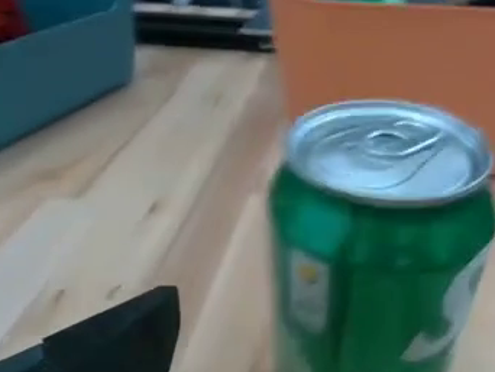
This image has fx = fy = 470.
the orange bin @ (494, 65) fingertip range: 9.8in
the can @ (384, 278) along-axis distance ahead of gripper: 0.5in
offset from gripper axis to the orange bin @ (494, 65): right 4.2in / up 2.1in
